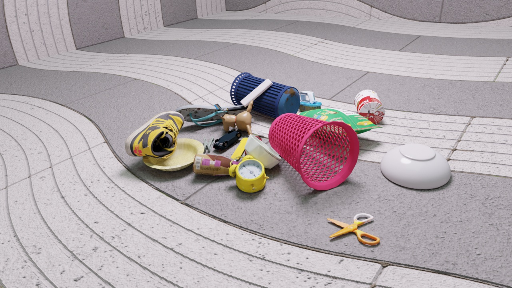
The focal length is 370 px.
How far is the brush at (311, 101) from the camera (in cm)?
134.2
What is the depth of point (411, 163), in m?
0.952
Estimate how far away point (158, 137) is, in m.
1.085
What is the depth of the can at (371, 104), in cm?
129.0
